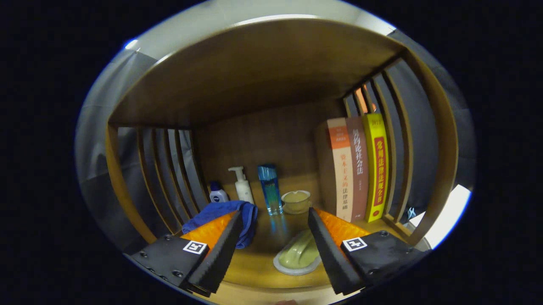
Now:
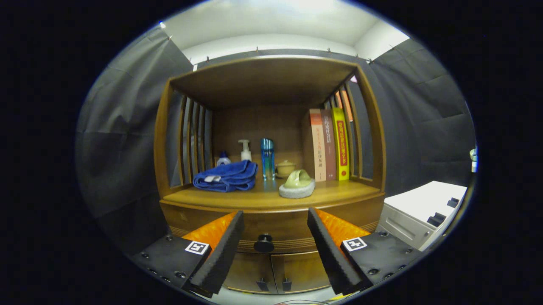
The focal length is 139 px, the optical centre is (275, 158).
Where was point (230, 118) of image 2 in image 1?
[212, 133]
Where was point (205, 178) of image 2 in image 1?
hidden
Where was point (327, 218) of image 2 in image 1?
on the gripper
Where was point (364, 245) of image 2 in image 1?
on the gripper
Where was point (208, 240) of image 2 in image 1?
on the gripper
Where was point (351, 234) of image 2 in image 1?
on the gripper
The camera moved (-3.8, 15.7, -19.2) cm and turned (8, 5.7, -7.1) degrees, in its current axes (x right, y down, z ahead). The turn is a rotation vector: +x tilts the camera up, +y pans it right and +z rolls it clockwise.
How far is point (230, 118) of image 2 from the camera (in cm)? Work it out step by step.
In image 1: (212, 133)
Lens distortion: too large to triangulate
Estimated depth ≈ 63.2 cm
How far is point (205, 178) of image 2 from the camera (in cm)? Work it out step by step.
In image 1: hidden, so can't triangulate
Estimated depth ≈ 36.2 cm
